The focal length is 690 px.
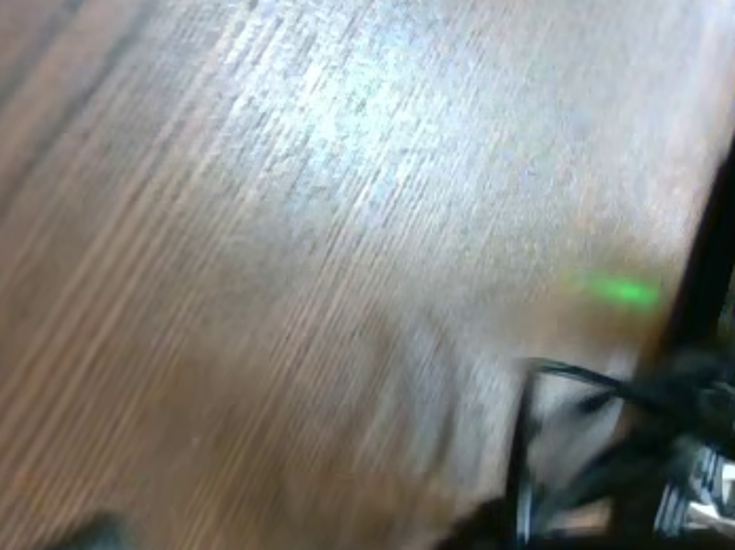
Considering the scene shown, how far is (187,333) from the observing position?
13.4 centimetres

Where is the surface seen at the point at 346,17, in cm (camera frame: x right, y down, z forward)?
(-0.4, -5.6, 15.3)

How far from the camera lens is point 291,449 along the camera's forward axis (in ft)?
0.521

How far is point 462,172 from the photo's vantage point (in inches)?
7.64

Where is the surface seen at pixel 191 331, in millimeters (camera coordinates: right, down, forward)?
(-33, 11, 135)

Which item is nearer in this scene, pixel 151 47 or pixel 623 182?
pixel 151 47

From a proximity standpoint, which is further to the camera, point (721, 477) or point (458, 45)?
point (721, 477)

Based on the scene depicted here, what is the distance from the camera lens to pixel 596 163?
257 millimetres

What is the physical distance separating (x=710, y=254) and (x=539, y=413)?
0.192 meters

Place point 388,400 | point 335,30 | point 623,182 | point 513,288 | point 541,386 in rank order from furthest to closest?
point 623,182 → point 541,386 → point 513,288 → point 388,400 → point 335,30

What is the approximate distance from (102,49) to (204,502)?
0.088m

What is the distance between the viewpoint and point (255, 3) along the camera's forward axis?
5.33 inches

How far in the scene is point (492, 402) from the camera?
0.226 metres

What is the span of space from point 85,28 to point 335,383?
9.2 cm

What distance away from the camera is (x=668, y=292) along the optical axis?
13.54 inches

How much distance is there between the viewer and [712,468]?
350mm

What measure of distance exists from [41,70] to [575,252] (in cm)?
19.5

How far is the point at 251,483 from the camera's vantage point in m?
0.151

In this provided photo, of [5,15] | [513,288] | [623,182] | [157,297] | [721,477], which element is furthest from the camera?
[721,477]

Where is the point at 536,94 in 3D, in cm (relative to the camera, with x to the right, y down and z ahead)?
(5.4, -5.7, 21.7)

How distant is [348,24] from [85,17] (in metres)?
0.059

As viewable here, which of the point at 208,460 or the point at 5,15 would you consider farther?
the point at 208,460

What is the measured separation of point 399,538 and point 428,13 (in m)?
0.144
